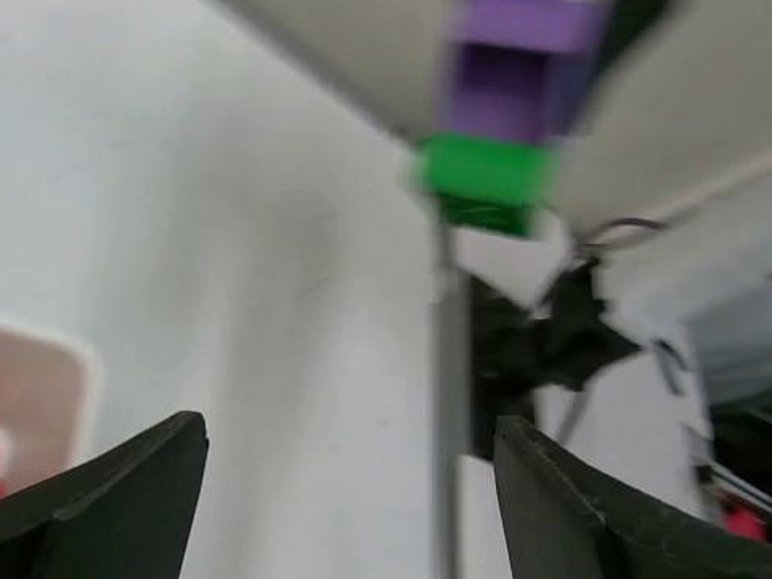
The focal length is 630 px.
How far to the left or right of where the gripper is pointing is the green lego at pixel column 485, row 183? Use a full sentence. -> With respect to the gripper tips, the lateral displacement of the green lego at pixel column 485, row 183 is 0.034 meters right.
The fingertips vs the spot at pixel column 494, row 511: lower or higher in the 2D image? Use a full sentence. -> The fingertips are higher in the 2D image.
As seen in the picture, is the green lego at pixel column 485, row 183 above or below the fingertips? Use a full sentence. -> In the picture, the green lego at pixel column 485, row 183 is above the fingertips.
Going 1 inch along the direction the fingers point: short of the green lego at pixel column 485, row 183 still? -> Yes
